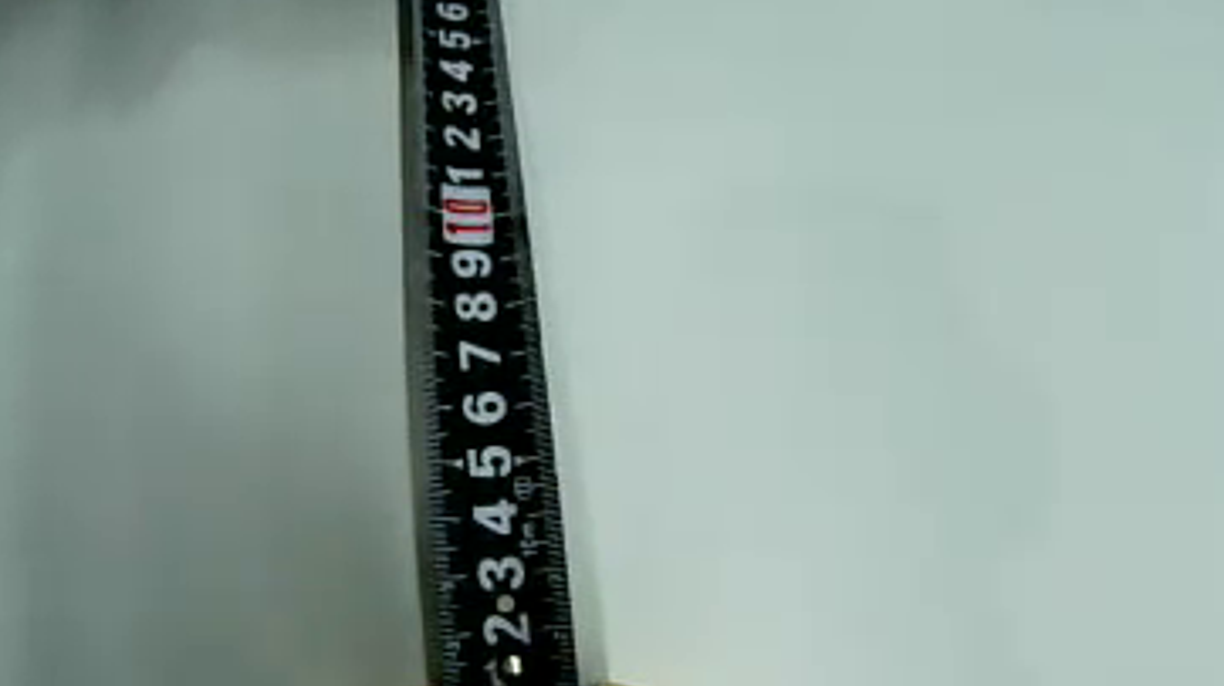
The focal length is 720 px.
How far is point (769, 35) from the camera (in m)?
0.17
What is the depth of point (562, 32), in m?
0.17
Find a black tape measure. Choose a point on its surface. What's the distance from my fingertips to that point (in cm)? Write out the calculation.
Where the fingertips would meet: pixel (539, 661), depth ≈ 12.5 cm
Black tape measure: pixel (491, 522), depth ≈ 11.5 cm
Forward = object depth - fingertip depth = 11.5 - 12.5 = -1.0 cm
Right of the fingertips ≈ -0.8 cm
Down from the fingertips ≈ -3.1 cm
Distance = √(forward² + right² + down²) = √((-1.0)² + (-0.8)² + (-3.1)²) = 3.4 cm
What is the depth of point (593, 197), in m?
0.16
